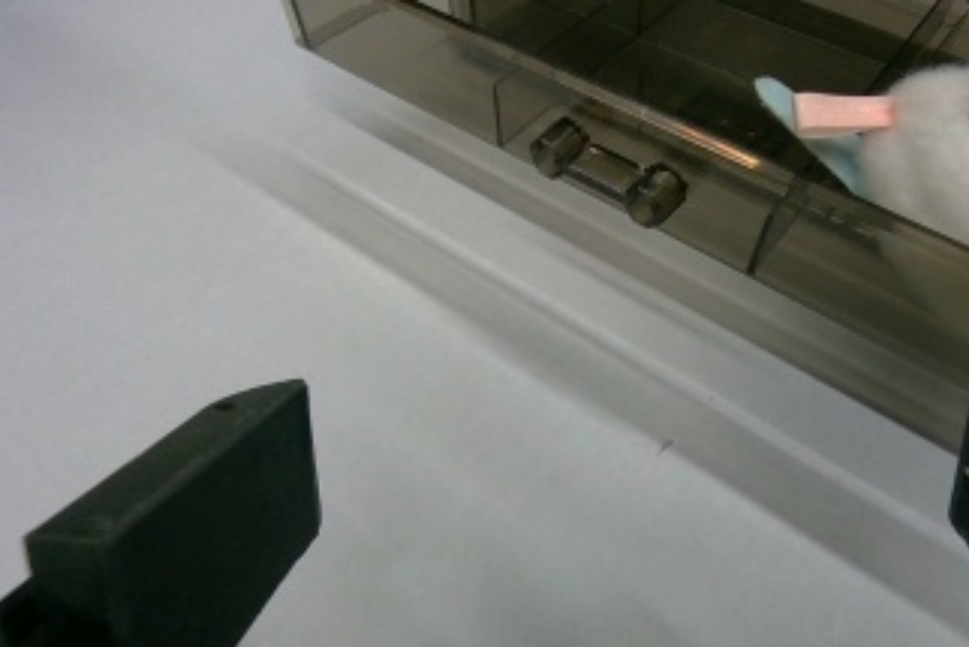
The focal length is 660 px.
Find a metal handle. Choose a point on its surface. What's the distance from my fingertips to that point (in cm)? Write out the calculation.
Where the fingertips would meet: pixel (625, 398), depth ≈ 11.2 cm
Metal handle: pixel (642, 188), depth ≈ 13.5 cm
Ahead = object depth - fingertip depth = 13.5 - 11.2 = 2.3 cm
Right of the fingertips ≈ 0.5 cm
Down from the fingertips ≈ -4.2 cm
Straight-line distance = √(ahead² + right² + down²) = √(2.3² + 0.5² + (-4.2)²) = 4.8 cm
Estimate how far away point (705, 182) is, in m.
0.133
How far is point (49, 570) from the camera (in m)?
0.053
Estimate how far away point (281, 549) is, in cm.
7.8
